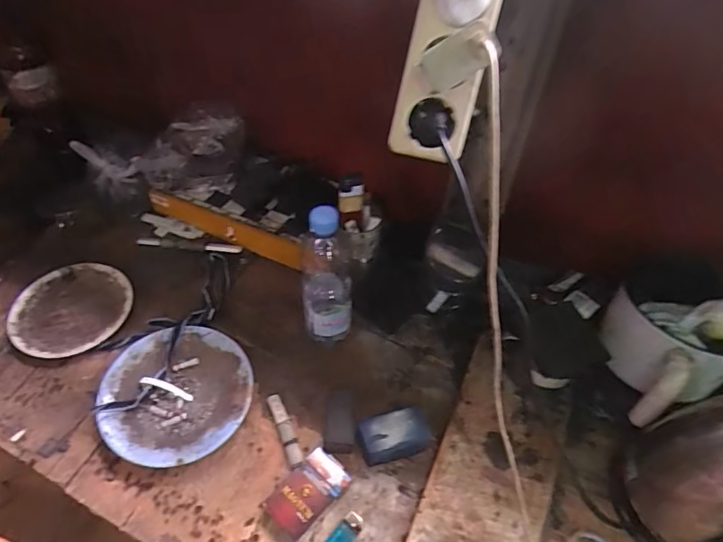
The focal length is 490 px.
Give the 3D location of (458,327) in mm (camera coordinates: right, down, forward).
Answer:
(137, 80, 706)

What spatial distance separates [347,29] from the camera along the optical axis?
456mm

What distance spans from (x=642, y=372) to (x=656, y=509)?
0.498ft

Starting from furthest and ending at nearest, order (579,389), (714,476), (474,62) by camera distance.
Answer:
(579,389) > (714,476) > (474,62)

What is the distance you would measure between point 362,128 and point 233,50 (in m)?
0.280

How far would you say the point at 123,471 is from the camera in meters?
0.570

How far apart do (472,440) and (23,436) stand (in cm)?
56.1

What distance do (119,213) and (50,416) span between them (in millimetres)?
362

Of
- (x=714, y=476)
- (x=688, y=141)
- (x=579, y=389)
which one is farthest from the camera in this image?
(x=579, y=389)

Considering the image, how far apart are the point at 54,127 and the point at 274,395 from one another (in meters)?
0.603

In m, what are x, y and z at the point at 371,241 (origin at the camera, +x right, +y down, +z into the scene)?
(0.013, -0.042, 0.697)

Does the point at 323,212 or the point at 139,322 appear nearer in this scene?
the point at 323,212

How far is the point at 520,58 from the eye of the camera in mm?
529

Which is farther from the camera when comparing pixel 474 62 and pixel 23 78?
pixel 23 78

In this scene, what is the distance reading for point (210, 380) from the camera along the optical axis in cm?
64.3

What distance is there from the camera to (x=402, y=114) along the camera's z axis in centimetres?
37.9

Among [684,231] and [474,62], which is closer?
[474,62]

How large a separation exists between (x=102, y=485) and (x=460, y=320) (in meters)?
0.508

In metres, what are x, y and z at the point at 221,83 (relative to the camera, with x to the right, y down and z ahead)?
(-0.210, -0.282, 0.714)

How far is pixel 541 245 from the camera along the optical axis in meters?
0.725

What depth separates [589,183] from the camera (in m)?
0.640

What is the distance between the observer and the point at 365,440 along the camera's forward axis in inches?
22.55

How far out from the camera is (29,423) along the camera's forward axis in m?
0.591
